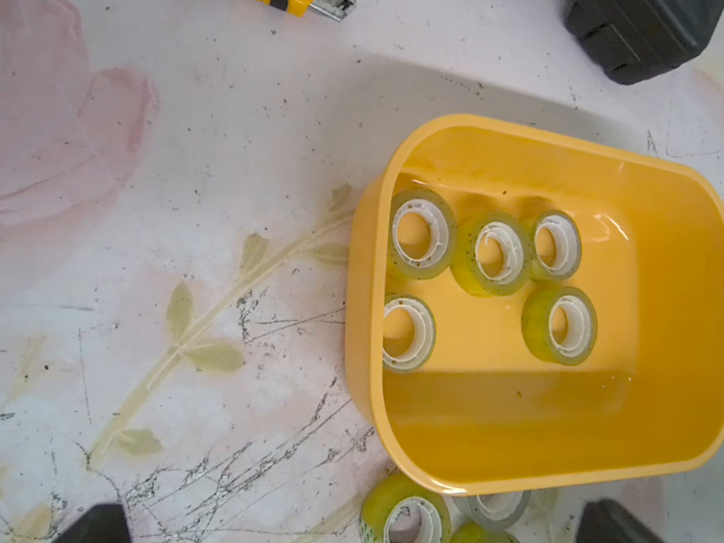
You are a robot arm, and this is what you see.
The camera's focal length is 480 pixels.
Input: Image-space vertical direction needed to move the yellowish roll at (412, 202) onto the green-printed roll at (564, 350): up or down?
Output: Down
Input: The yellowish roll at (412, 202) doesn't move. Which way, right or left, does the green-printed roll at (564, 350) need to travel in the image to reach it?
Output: Left
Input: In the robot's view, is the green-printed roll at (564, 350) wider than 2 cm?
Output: Yes
